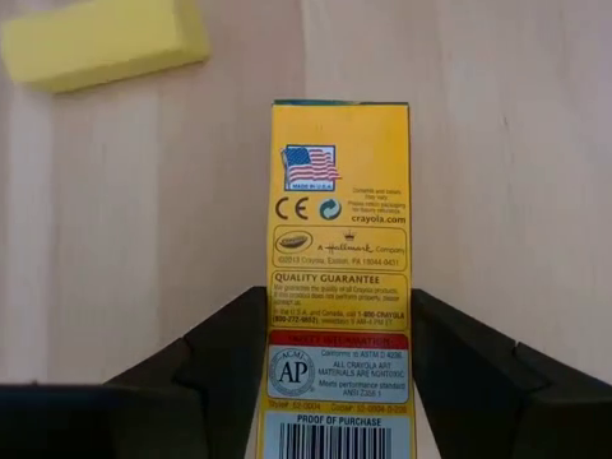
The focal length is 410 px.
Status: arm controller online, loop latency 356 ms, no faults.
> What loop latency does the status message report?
356 ms
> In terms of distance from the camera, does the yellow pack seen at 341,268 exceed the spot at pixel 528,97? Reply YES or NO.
NO
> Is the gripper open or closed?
Partly open, around an object
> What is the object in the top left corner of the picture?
It is a plain yellow rectangular block.
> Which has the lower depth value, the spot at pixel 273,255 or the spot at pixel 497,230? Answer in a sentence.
Measured from the camera, the closer of the spot at pixel 273,255 and the spot at pixel 497,230 is the spot at pixel 273,255.
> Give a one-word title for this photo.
Packaging
